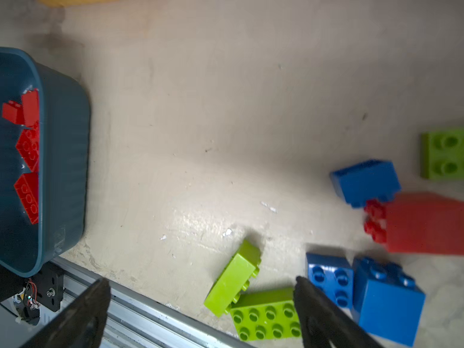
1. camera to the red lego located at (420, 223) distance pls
12.9 centimetres
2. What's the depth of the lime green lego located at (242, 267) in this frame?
18.0 centimetres
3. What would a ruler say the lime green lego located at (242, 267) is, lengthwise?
7.2 centimetres
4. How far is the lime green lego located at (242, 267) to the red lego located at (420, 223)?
12.5 centimetres
